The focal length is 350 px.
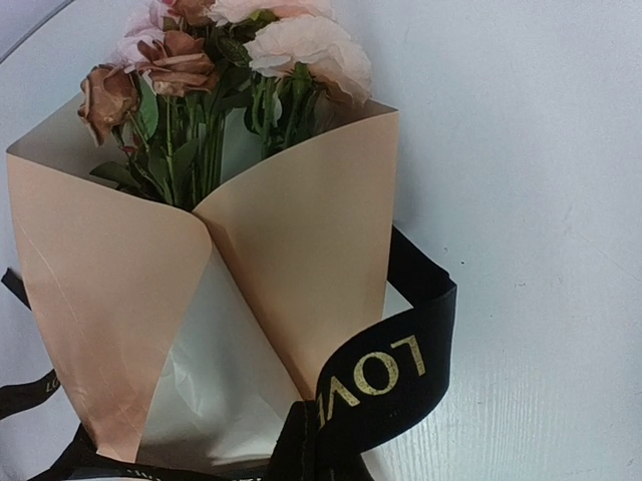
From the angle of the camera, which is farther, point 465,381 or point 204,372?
point 465,381

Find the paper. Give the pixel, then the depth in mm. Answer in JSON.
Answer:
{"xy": [312, 251], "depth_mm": 155}

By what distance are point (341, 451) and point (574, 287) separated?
18.9 centimetres

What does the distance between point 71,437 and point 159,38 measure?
0.386 metres

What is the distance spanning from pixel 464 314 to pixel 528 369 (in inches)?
2.31

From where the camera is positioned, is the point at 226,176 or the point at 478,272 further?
the point at 226,176

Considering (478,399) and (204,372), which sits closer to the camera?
(204,372)

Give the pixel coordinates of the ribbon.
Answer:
(391, 371)

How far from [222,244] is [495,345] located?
0.168 m

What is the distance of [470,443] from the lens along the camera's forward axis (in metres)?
0.183

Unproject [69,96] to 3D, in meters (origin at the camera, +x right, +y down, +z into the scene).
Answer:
(-0.258, -0.153, 0.281)

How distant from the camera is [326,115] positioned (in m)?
0.183

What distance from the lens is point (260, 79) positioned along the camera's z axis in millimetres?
198

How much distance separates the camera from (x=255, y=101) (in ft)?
0.654

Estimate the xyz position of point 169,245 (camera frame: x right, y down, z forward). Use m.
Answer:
(-0.077, 0.002, 0.172)

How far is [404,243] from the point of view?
0.607 ft

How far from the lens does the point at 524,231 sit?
183 mm

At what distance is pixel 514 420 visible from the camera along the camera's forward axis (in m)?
0.177

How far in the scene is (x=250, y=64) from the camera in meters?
0.174
